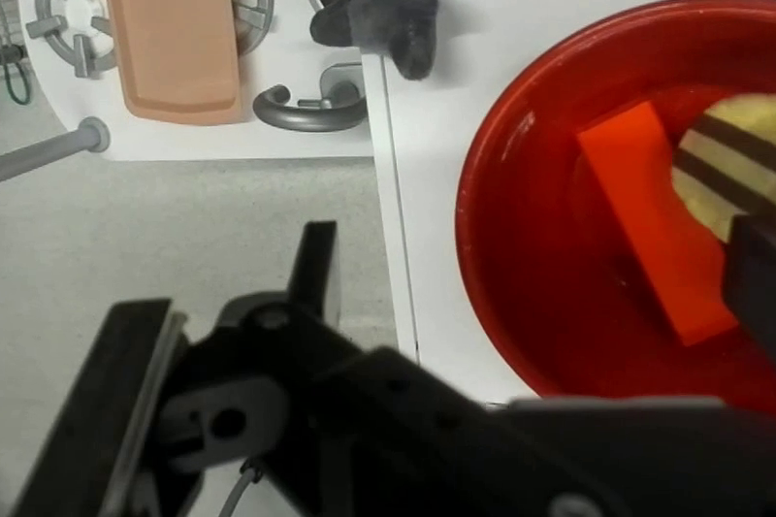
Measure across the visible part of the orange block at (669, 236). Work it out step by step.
Actual size: about 8.9 cm
Edges: (612, 116), (717, 335)
Apparent size = sqrt((717 - 612)^2 + (335 - 116)^2) = 243 px
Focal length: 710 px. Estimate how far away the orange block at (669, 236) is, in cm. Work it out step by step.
Depth = focal length * actual size / apparent size = 710 * 8.9 / 243 = 26.0 cm
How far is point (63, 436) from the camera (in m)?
0.092
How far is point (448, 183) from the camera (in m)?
0.305
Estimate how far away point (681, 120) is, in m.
0.259
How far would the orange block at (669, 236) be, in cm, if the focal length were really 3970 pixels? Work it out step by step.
Depth = focal length * actual size / apparent size = 3970 * 8.9 / 243 = 145.4 cm
